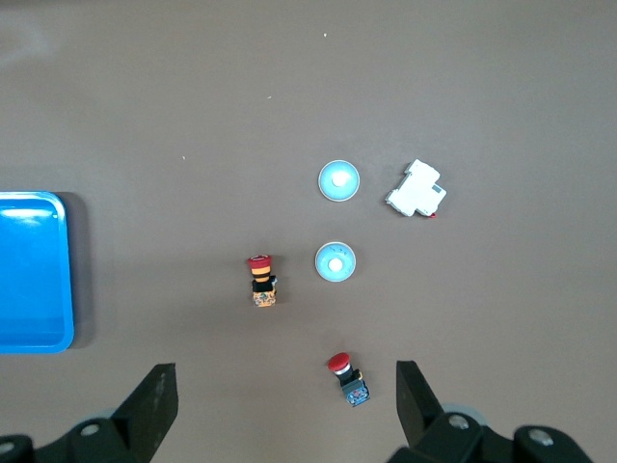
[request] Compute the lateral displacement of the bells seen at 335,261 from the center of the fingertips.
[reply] right 52 millimeters
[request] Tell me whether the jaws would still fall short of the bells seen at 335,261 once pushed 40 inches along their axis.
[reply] no
